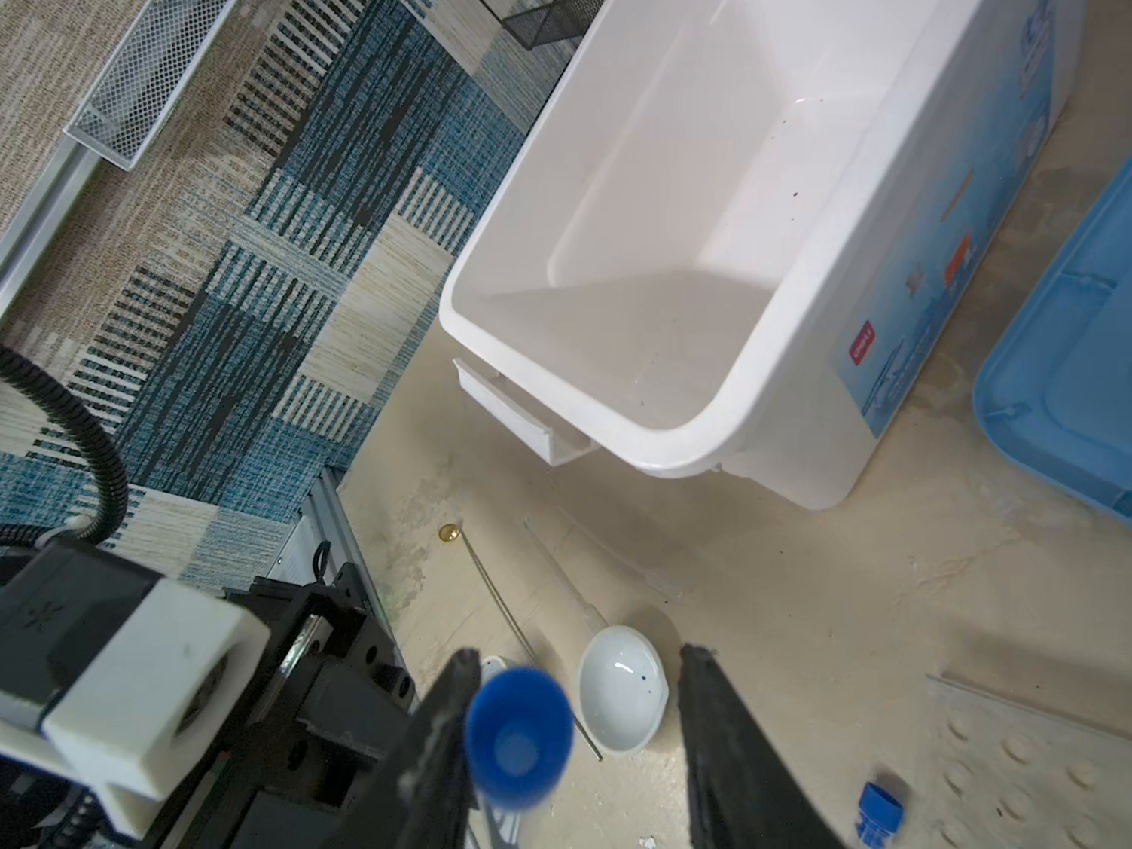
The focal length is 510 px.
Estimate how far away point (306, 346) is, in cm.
72.0
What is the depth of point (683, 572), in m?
0.336
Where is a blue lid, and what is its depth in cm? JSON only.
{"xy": [520, 716], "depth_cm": 7.5}
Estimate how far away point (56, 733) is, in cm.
9.3
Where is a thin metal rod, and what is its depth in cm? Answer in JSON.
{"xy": [450, 532], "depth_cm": 51.3}
